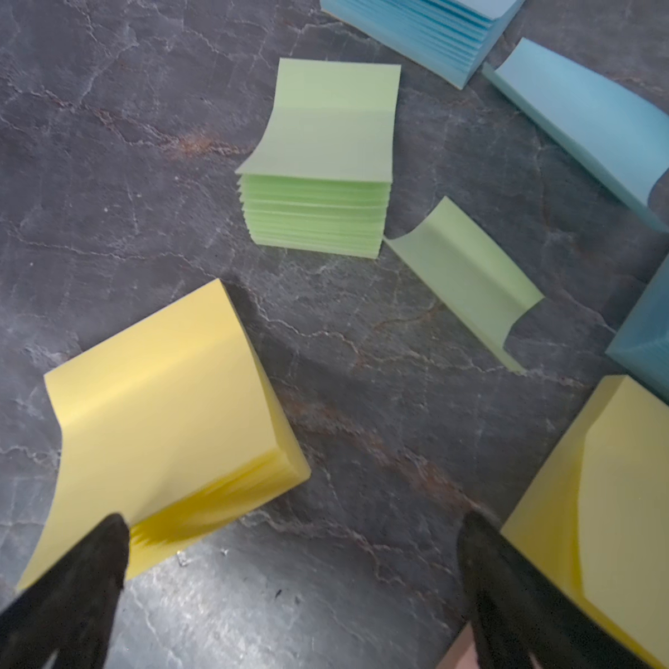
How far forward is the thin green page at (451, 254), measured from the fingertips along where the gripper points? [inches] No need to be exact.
Looks like 3in.
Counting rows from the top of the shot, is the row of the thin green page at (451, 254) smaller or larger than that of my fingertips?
The row number is smaller for the thin green page at (451, 254).
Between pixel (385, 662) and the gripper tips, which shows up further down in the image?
Pixel (385, 662) is further down in the image.
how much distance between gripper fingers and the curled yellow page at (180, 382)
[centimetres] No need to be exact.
The gap is 7cm.
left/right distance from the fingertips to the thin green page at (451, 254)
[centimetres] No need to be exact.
Best guess: 6cm right.
